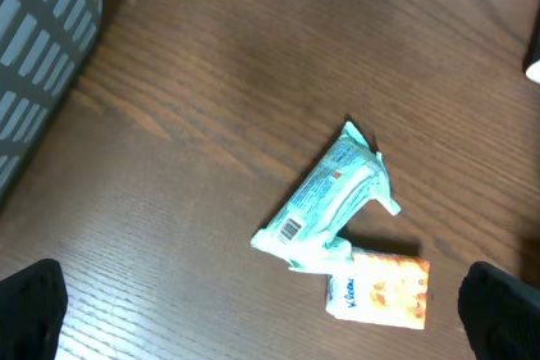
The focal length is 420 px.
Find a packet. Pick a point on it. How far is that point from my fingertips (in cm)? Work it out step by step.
Where the fingertips would meet: at (255, 285), depth ≈ 9.5 cm
Packet: at (378, 295), depth ≈ 31.7 cm
Forward = object depth - fingertip depth = 31.7 - 9.5 = 22.2 cm
Right of the fingertips ≈ 9.2 cm
Down from the fingertips ≈ 8.7 cm
Distance = sqrt(forward^2 + right^2 + down^2) = sqrt(22.2^2 + 9.2^2 + 8.7^2) = 25.6 cm
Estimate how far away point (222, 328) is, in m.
0.330
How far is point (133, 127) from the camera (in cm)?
33.7
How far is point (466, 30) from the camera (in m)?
0.391
